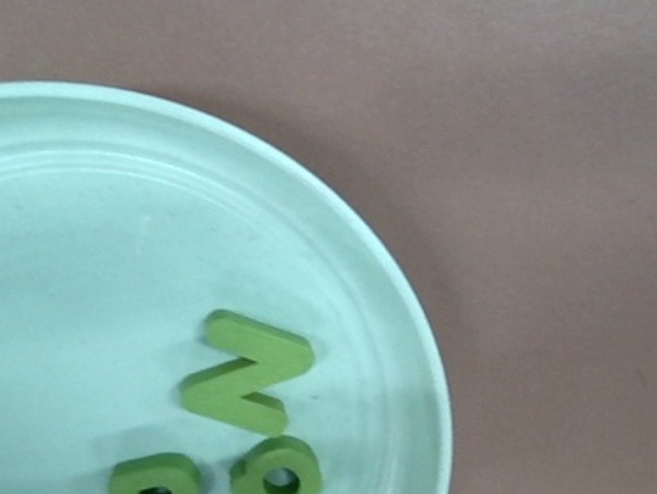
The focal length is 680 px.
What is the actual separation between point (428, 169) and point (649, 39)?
74mm

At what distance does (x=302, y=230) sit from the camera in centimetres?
18.3

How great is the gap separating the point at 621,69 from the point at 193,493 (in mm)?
174

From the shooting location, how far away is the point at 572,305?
0.210m

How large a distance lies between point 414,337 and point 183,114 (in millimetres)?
81

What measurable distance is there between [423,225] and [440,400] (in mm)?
51

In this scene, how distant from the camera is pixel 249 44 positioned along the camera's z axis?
184mm

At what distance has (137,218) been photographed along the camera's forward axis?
7.19 inches

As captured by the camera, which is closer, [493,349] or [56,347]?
[56,347]

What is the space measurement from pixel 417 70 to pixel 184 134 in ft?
0.221

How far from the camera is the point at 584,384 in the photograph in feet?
0.708

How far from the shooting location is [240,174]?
0.175 m

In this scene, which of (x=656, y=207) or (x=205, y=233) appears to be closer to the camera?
(x=205, y=233)

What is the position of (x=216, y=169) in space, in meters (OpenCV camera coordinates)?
(-0.029, -0.020, 0.177)

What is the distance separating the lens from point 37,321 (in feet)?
0.611

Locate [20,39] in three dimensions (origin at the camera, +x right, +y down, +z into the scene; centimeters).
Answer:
(-7.9, -5.3, 17.7)

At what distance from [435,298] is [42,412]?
0.389ft

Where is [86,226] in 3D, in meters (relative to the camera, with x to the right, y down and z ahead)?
(-0.064, -0.005, 0.182)

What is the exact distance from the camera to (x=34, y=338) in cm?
18.7

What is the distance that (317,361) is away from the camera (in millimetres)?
197
